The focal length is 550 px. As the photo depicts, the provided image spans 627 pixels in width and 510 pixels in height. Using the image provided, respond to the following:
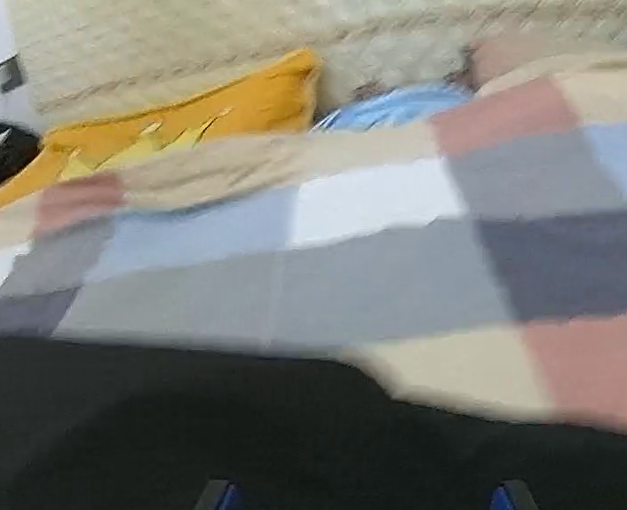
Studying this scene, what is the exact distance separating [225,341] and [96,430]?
0.294 m

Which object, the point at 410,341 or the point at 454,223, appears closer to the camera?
the point at 410,341

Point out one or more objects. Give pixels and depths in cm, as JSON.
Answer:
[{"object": "black garment", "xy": [238, 442], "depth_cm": 15.9}]

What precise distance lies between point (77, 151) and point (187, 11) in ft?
1.110

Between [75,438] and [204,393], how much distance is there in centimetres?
4.8

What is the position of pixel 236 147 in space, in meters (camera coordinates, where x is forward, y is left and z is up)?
(0.749, 0.107, 0.150)

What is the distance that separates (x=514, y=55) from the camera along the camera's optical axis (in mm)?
777

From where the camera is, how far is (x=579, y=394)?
12.25 inches

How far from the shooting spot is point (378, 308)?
1.450 ft

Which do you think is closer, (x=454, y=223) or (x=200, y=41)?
(x=454, y=223)

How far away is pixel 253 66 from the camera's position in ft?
3.292

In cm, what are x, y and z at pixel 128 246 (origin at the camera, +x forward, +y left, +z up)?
(67.9, 23.8, 1.7)

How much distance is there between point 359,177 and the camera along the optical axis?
663mm

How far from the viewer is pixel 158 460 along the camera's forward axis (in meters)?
0.154

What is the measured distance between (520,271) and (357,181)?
0.874ft

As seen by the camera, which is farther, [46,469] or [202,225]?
[202,225]

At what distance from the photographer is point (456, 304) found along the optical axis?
16.61 inches

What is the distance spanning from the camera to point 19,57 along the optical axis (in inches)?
43.92
